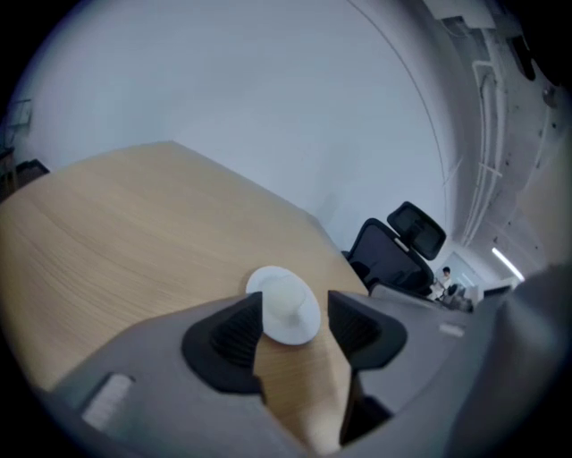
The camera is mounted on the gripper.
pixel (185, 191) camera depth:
29.5cm
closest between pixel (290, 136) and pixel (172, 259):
pixel (172, 259)
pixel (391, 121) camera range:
65.6cm
